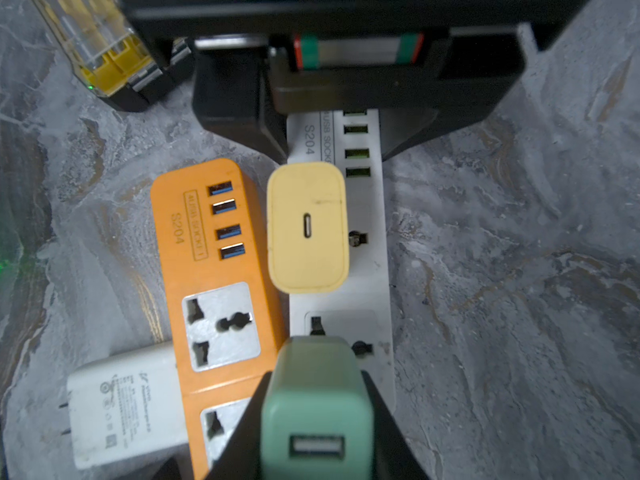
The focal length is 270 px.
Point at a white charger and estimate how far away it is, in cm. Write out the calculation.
Position in the image: (125, 406)
Edges: (69, 417), (180, 393)
Span in the image = √((180 − 69)² + (417 − 393)²) = 114 px
True span ≈ 5.5 cm
Depth = focal length × true span / span in the image = 270 × 5.5 / 114 = 13.0 cm
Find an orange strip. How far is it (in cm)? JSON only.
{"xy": [211, 258], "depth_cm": 13.3}
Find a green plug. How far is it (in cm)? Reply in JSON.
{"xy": [315, 412], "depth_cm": 6.1}
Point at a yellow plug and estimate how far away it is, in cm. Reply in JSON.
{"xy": [307, 228], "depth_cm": 9.3}
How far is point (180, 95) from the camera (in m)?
0.17
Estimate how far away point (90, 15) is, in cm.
14.9
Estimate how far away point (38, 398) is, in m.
0.15
